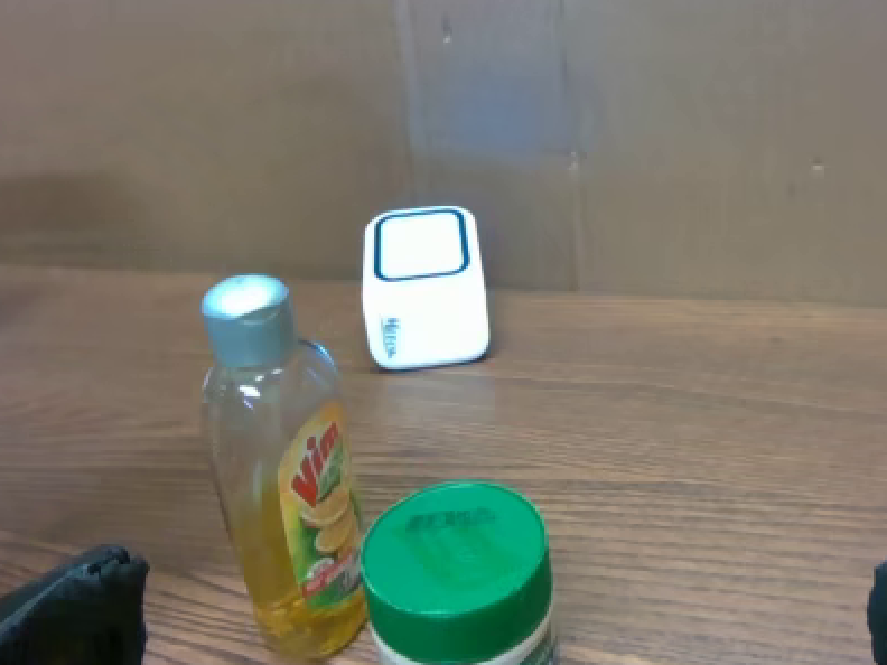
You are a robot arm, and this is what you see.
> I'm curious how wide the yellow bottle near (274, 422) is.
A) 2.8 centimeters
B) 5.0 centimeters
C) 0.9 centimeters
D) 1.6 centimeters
B
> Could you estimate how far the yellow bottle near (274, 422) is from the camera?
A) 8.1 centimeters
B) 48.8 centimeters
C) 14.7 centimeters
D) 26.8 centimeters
D
